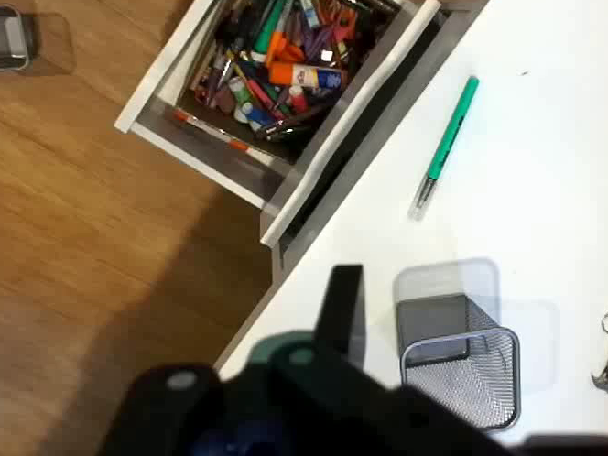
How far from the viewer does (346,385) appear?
0.11 m

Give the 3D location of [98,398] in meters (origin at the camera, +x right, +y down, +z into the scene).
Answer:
(-0.410, 0.348, 1.467)

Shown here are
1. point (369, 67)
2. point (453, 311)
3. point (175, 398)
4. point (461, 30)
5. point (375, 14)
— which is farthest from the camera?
point (375, 14)

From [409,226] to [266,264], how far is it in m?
0.81

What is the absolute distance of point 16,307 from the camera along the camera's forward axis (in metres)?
1.40

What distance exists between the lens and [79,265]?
4.504ft

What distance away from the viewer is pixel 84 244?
4.467 feet

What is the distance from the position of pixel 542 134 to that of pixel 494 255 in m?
0.12

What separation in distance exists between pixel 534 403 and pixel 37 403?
1.11 m

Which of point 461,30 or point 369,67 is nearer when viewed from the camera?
point 461,30

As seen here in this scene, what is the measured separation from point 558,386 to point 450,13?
40.7 centimetres

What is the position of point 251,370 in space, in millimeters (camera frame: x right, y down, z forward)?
(-9, 25, 124)

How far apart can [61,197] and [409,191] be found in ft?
2.99

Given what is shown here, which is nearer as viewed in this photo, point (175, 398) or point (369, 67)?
point (175, 398)

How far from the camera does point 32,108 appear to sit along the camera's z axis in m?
1.28

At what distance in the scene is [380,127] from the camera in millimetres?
690

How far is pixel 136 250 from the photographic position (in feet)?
4.49

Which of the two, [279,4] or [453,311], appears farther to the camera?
[279,4]

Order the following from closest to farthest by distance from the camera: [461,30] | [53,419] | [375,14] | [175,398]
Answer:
[175,398] → [461,30] → [375,14] → [53,419]

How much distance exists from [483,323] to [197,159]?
416 millimetres

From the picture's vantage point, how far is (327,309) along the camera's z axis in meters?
0.14

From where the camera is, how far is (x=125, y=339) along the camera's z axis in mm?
1429

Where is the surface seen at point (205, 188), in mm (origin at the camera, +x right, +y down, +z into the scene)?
(-183, -77, 1336)
